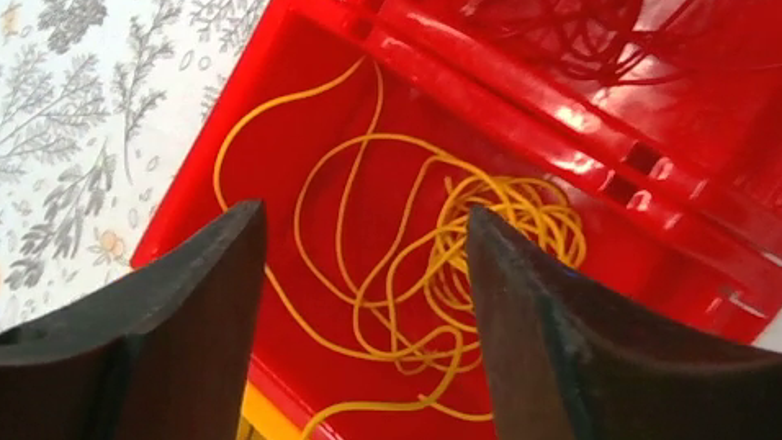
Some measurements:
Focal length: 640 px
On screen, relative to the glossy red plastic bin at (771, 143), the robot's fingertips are lower.
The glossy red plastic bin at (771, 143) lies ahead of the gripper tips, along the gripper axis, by 5.5 cm.
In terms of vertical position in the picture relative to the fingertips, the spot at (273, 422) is further down.
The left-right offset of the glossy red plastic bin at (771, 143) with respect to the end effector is 13.5 cm right.
